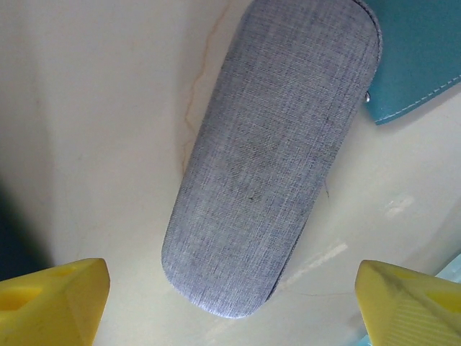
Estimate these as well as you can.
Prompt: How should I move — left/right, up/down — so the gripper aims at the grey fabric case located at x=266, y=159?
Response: 14 millimetres to the right / 22 millimetres up

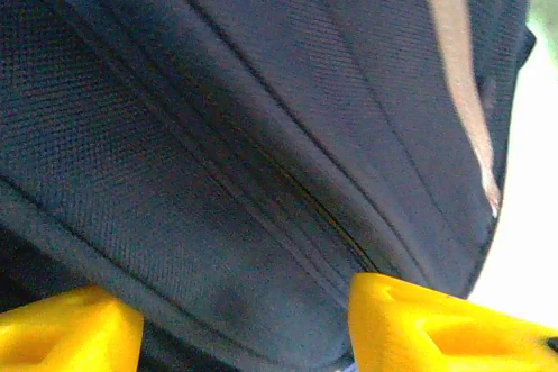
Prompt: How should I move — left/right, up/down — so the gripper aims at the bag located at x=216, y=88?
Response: 6 millimetres to the left / 45 millimetres up

